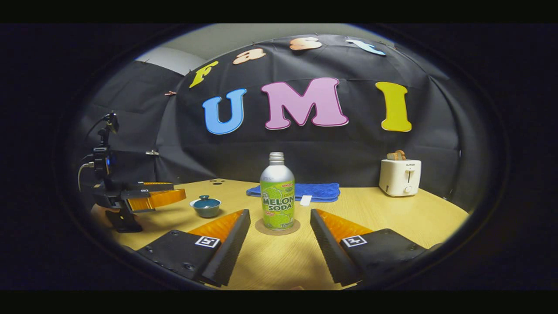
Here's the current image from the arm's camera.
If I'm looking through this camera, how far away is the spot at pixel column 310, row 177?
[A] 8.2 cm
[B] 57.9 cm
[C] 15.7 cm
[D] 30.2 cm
B
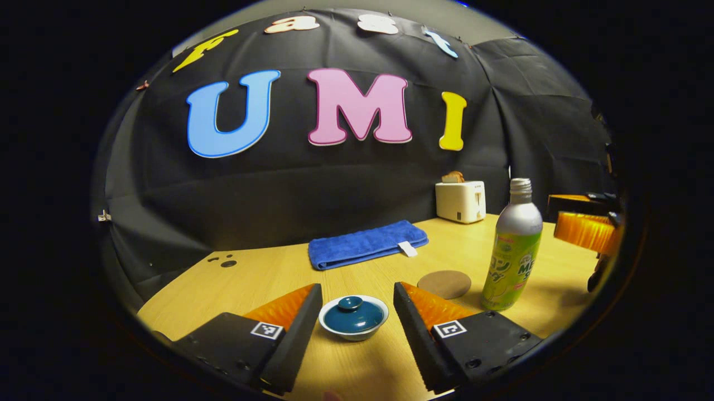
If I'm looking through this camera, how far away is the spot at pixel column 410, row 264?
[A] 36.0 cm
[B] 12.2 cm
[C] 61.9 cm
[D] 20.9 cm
A
